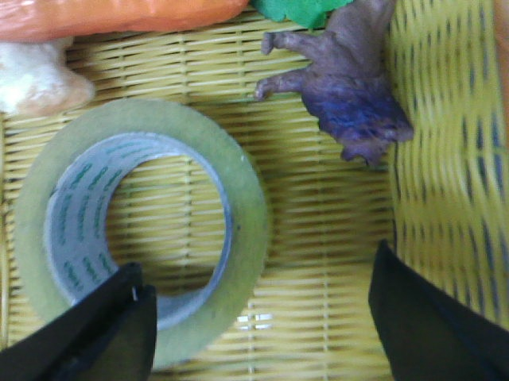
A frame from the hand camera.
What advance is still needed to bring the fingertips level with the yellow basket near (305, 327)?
67mm
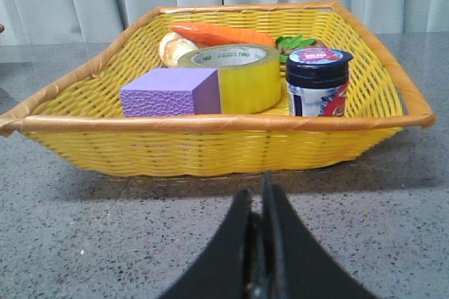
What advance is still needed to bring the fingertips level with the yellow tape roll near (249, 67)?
273mm
